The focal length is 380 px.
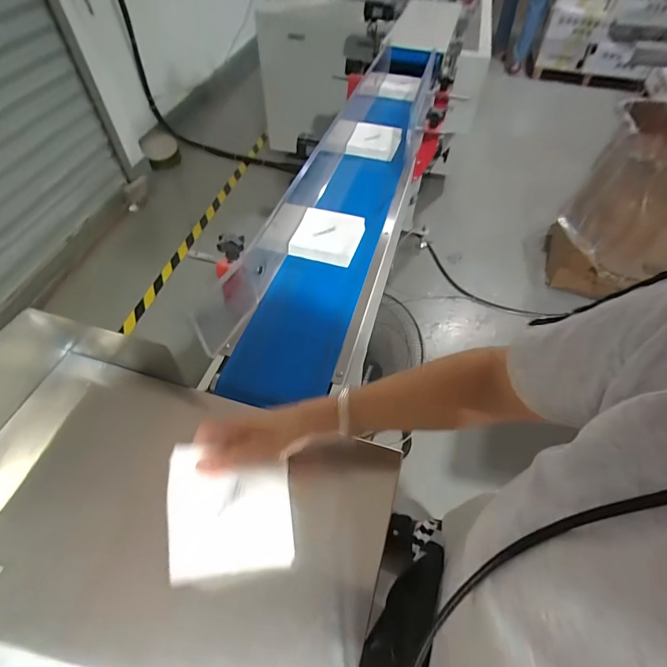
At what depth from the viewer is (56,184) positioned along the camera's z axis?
181.0cm

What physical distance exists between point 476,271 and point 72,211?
2.09m

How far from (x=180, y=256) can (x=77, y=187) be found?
0.57m

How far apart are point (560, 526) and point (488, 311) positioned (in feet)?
5.66

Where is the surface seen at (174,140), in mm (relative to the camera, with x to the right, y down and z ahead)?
(-1039, -1259, 2507)

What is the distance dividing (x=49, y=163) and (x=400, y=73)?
1610mm

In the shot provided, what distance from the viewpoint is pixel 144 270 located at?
236.2 cm

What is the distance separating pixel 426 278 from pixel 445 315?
23.7 centimetres

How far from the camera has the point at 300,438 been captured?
41.1cm

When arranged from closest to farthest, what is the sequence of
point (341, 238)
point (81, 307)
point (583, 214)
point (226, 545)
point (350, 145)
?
1. point (226, 545)
2. point (341, 238)
3. point (350, 145)
4. point (583, 214)
5. point (81, 307)

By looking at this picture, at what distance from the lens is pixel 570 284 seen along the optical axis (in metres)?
1.84

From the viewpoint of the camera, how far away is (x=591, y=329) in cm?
23.3

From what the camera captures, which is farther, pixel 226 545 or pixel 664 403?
pixel 226 545

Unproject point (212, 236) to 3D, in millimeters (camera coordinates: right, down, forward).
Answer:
(-677, -540, 2146)

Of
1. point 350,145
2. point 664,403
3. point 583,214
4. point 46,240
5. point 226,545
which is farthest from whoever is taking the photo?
point 46,240

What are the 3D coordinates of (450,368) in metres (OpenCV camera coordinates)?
(0.121, 0.036, 0.396)

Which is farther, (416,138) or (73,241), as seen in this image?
(73,241)

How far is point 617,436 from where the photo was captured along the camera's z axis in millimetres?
183

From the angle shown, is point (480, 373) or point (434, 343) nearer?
point (480, 373)

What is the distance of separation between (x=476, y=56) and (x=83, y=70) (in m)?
1.76

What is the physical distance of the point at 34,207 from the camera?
5.810ft

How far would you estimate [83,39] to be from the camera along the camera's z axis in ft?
5.73

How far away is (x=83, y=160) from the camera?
1.87 meters
